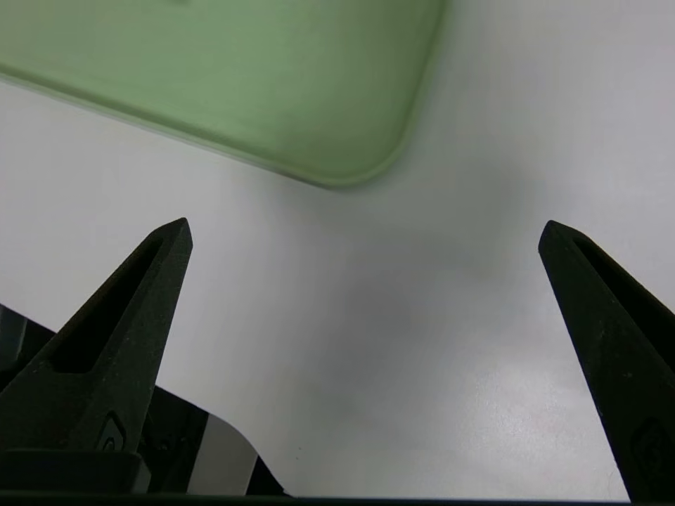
What's the distance from my viewpoint to pixel (14,315), in inches? Tell me briefly.
Close to 17.2 inches.

What's the distance between pixel (14,315) and pixel (318,355), in inches? Tell me briefly.
Roughly 14.6 inches in a straight line.

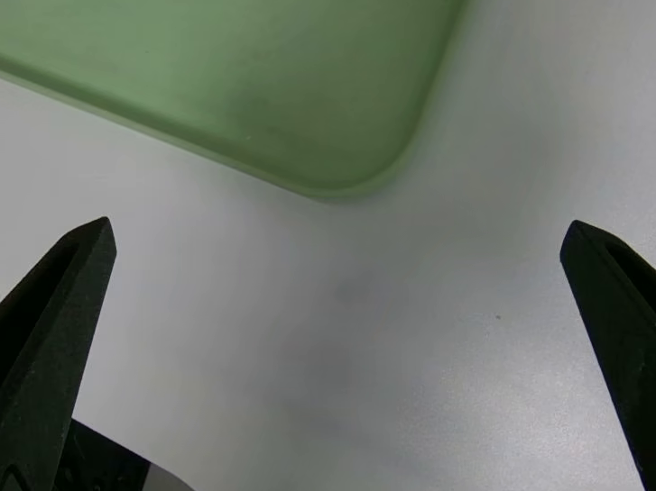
What's the distance from my viewpoint to pixel (219,256), in inches? Tell me briefly.
Close to 9.3 inches.

What's the distance between pixel (519,3) and pixel (219,256), in inches? Tell me briefly.
Roughly 5.5 inches in a straight line.

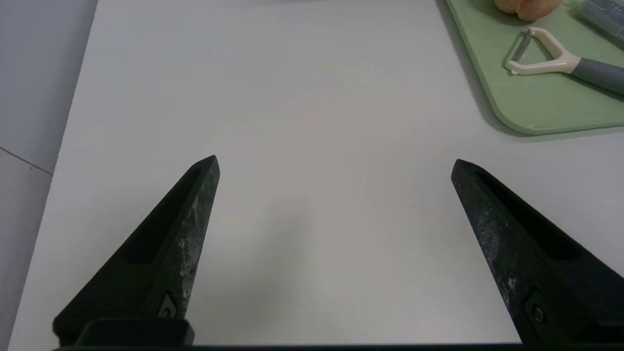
What's the distance from my viewpoint to pixel (355,195), in inches? Tell me briefly.
Close to 10.7 inches.

What's the distance between pixel (382,146) and pixel (609,114), in inches? Tell me briefly.
Roughly 8.5 inches in a straight line.

